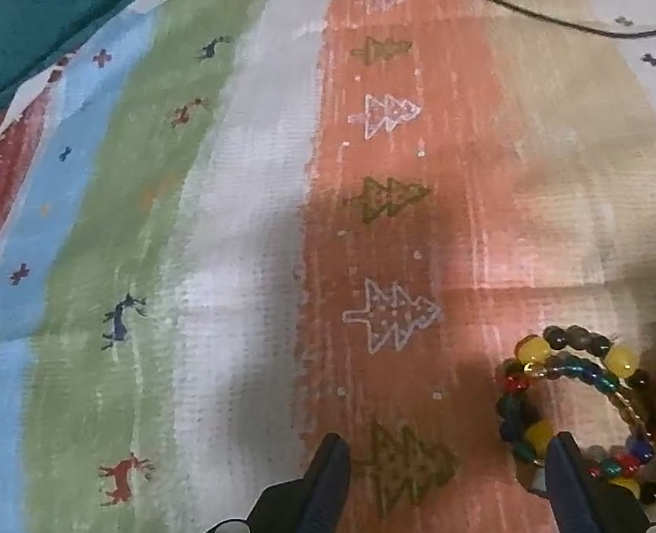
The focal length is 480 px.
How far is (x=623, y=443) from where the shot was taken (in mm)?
151

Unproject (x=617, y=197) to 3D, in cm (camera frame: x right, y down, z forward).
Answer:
(14.2, -3.9, 20.5)

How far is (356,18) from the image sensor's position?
329mm

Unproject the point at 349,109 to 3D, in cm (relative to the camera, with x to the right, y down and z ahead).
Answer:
(1.0, -9.5, 27.7)

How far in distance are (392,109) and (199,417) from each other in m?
0.197

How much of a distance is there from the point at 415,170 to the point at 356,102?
68 mm

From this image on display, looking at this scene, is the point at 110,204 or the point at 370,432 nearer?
the point at 370,432

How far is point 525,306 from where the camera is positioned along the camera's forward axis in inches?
7.52

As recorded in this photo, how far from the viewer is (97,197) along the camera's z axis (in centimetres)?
30.4

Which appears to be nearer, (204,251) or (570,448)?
(570,448)

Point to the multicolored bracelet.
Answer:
(563, 407)

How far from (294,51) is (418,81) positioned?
0.102m

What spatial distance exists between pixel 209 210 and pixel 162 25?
0.900 feet

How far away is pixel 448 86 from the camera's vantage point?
270mm

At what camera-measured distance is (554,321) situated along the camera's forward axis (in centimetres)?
18.5

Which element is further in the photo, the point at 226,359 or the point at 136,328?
the point at 136,328

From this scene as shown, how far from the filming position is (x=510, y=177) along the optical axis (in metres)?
0.227

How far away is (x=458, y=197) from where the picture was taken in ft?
0.744
